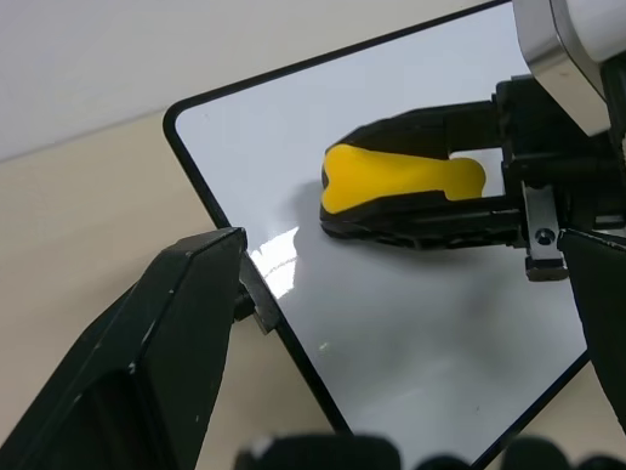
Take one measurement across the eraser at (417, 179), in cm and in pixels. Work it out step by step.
Physical size: about 6.1 cm
Endpoints: (328, 179), (484, 179)
Size in pixels = 484 - 328 = 156 px
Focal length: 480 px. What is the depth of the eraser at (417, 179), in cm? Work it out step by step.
Depth = focal length * physical size / size in pixels = 480 * 6.1 / 156 = 18.8 cm
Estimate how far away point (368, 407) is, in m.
0.18
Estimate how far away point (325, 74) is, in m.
0.23
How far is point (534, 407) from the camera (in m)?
0.20
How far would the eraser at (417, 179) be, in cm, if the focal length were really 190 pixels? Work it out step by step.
Depth = focal length * physical size / size in pixels = 190 * 6.1 / 156 = 7.4 cm
